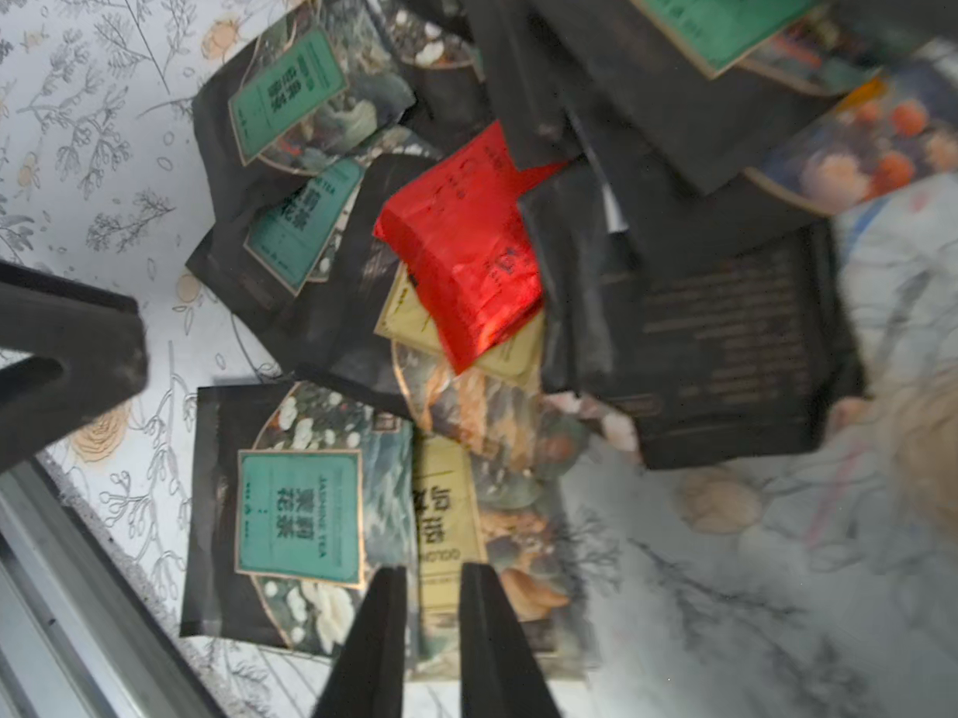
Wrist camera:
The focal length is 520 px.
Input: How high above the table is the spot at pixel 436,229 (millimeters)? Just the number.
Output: 23
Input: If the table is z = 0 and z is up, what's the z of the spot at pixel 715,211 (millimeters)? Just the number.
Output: 23
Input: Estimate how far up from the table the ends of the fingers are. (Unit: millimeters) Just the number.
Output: 62
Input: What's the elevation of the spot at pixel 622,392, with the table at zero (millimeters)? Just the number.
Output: 19
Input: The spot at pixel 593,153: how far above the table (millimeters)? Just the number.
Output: 28
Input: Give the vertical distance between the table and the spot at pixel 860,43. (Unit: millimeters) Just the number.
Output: 17
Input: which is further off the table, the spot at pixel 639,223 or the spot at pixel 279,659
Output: spot at pixel 639,223
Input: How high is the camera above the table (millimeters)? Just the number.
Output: 158
